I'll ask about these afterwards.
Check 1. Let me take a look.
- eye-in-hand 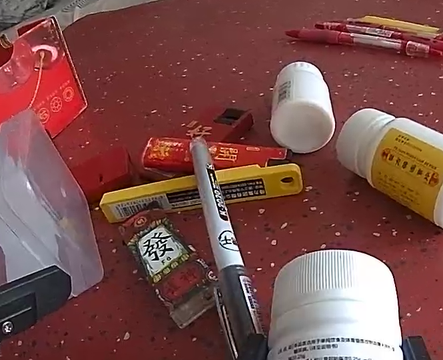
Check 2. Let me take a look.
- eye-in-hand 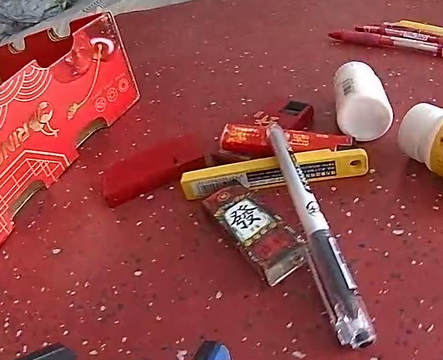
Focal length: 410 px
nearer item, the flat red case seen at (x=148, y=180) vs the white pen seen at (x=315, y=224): The white pen.
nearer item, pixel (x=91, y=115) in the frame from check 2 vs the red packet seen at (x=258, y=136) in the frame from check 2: The red packet seen at (x=258, y=136) in the frame from check 2.
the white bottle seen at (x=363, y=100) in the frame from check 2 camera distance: 22 cm.
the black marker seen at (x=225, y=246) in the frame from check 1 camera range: 16 cm.
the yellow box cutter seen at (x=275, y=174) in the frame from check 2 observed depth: 22 cm.
